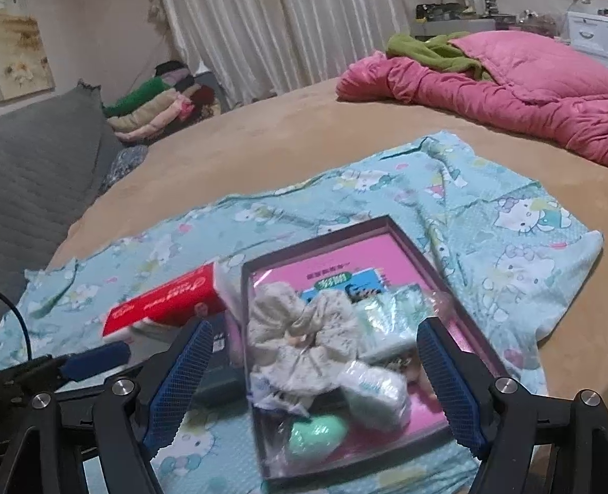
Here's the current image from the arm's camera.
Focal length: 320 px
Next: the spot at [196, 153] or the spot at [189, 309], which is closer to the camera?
Looks like the spot at [189, 309].
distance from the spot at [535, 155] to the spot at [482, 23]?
roughly 2333 millimetres
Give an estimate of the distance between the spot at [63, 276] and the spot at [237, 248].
The distance is about 518 millimetres.
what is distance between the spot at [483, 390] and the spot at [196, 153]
That's roughly 1253 millimetres.
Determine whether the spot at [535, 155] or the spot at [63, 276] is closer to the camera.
The spot at [535, 155] is closer.
